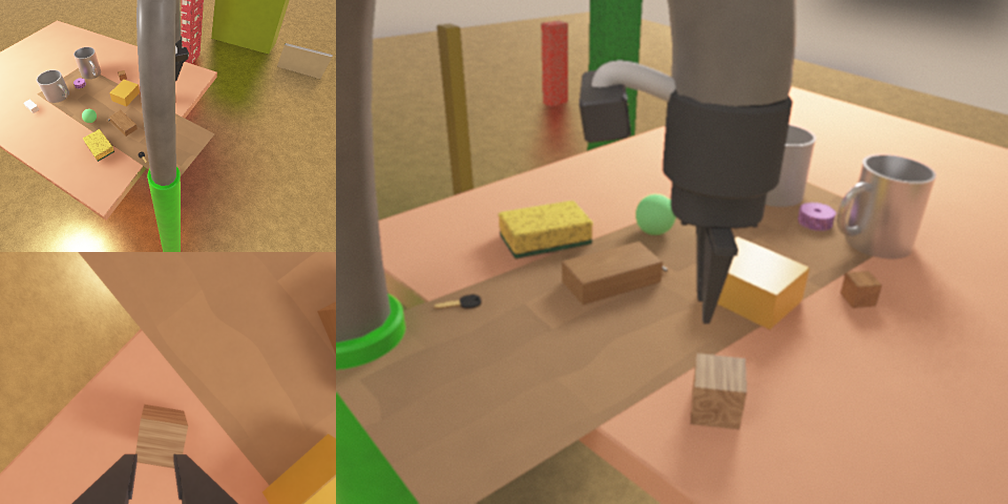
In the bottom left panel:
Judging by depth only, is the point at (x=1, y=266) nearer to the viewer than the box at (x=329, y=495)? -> Nope
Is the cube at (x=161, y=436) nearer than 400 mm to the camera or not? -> Yep
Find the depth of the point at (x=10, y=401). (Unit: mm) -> 1170 mm
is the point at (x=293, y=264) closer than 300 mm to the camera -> Yep
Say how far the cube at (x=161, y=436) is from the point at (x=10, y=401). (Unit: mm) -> 1230 mm
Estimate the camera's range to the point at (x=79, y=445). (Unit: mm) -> 246 mm
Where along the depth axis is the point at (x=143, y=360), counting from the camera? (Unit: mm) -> 231 mm
